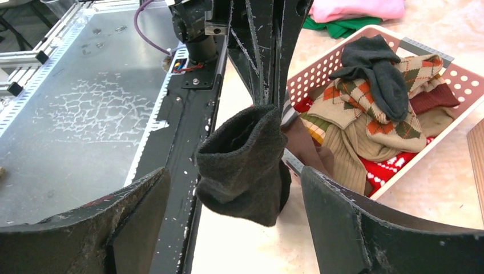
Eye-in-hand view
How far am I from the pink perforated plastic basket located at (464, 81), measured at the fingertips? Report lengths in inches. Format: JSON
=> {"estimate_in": 15.7}
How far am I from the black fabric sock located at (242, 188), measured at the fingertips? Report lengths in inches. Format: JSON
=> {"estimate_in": 1.1}
